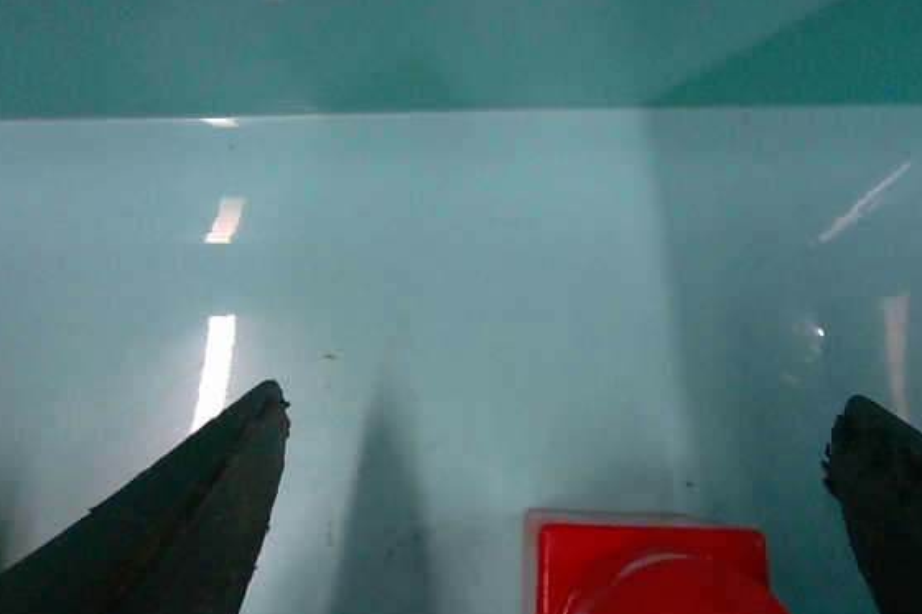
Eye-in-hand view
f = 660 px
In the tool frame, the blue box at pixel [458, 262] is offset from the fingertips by 1.8 cm to the left, 0.2 cm up and 4.1 cm forward.
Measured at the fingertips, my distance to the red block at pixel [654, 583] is 3.4 cm.
